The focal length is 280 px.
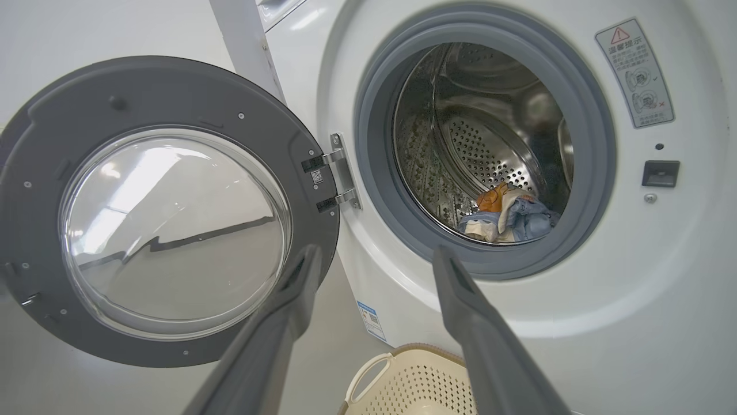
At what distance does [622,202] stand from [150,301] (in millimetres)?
557

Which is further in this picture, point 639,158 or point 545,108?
point 545,108

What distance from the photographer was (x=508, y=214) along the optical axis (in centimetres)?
41.6

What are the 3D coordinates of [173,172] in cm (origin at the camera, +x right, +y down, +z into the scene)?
(-24.9, -4.4, 35.4)

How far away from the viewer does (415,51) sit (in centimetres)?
30.4

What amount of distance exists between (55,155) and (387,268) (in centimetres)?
46.7

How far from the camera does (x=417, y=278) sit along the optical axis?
47.5 cm

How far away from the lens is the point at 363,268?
0.559m

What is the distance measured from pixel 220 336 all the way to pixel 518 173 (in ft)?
2.072

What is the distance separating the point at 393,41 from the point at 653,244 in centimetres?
31.5

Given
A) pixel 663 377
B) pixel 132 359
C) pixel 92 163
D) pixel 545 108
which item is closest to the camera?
pixel 663 377

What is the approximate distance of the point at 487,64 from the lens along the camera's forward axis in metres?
0.529

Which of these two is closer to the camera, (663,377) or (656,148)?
(656,148)

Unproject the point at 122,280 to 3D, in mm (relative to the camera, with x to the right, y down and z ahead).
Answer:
(-323, 95, 358)

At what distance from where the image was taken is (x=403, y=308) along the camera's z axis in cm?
52.4

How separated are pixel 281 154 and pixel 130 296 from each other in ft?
0.912

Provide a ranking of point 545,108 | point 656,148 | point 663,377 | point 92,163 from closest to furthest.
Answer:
point 656,148 < point 663,377 < point 92,163 < point 545,108

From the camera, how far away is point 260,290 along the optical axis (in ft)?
1.436

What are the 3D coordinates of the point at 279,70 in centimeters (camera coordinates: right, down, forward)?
(-14.1, -21.6, 44.0)

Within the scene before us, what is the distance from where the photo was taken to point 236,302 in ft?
1.431

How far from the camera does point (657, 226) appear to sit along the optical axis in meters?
0.225

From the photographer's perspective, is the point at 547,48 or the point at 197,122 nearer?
the point at 547,48

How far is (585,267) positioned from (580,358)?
115 millimetres
